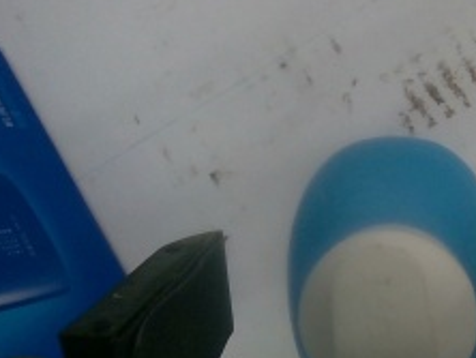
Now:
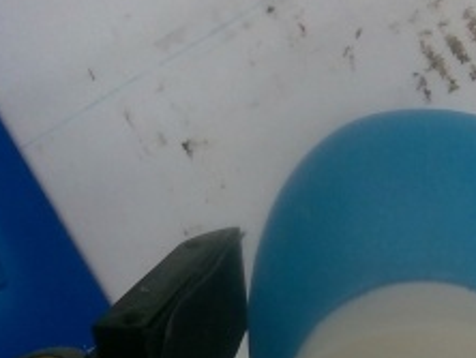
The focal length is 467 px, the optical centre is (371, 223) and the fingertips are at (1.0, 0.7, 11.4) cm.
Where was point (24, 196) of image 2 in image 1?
[80, 219]
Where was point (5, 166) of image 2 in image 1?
[65, 194]
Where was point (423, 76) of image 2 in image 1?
[407, 115]
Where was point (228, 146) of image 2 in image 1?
[248, 176]
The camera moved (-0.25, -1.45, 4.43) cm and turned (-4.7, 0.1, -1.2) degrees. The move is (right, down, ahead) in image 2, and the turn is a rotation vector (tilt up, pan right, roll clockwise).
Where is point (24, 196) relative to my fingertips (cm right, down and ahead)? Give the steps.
Same point in image 1: (80, 219)
Lens distortion: small
With the camera's turn undone = (80, 219) rotated by (4.7, -0.1, 1.2) degrees = (78, 174)
Parallax in x = 78 − 24 = 54 px
Pixels from centre = 78 − 371 = -293 px
Depth = (focal length × move right − pixels from centre × move ahead) ÷ parallax = (467 × (-0.25) − (-293) × 4.43) ÷ 54 = (-116.75 − (-1297.99)) ÷ 54 = 1181.24 ÷ 54 = 21.9 cm
Right of the camera ≈ -16.5 cm
Down from the camera ≈ -1.3 cm
From the fingertips = (right, down, depth) − fingertips = (-16.5, -1.3, 21.9) − (1.0, 0.7, 11.4) = (-17.5, -2.0, 10.5) cm
Would closing now pinch that exact spot? no
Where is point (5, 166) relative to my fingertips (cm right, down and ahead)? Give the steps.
Same point in image 1: (65, 194)
Lens distortion: small
With the camera's turn undone = (65, 194) rotated by (4.7, -0.1, 1.2) degrees = (62, 149)
Parallax in x = 62 − 5 = 57 px
Pixels from centre = 62 − 371 = -309 px
Depth = (focal length × move right − pixels from centre × move ahead) ÷ parallax = (467 × (-0.25) − (-309) × 4.43) ÷ 57 = (-116.75 − (-1368.87)) ÷ 57 = 1252.12 ÷ 57 = 22.0 cm
Right of the camera ≈ -17.5 cm
Down from the camera ≈ -2.7 cm
From the fingertips = (right, down, depth) − fingertips = (-17.5, -2.7, 22.0) − (1.0, 0.7, 11.4) = (-18.5, -3.4, 10.6) cm
Would closing now pinch that exact spot? no
